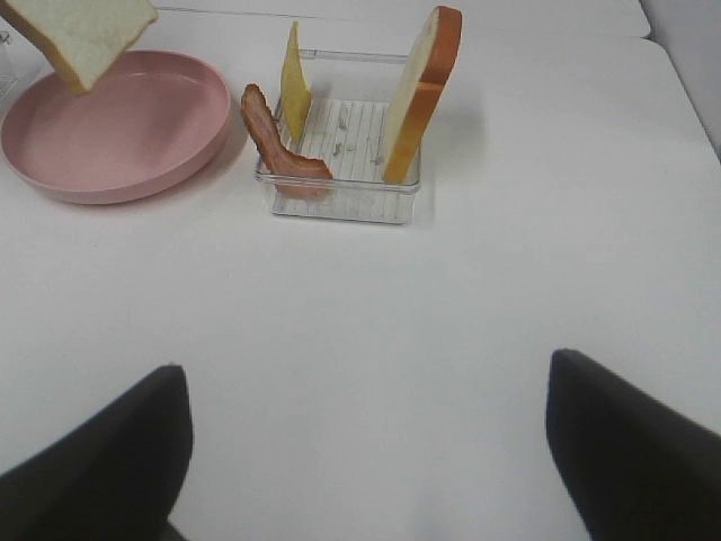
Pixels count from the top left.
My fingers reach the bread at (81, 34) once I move 0.208m to the left, 0.071m up and 0.375m forward.
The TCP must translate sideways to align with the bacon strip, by 0.059m to the left.
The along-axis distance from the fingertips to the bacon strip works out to 0.357m.
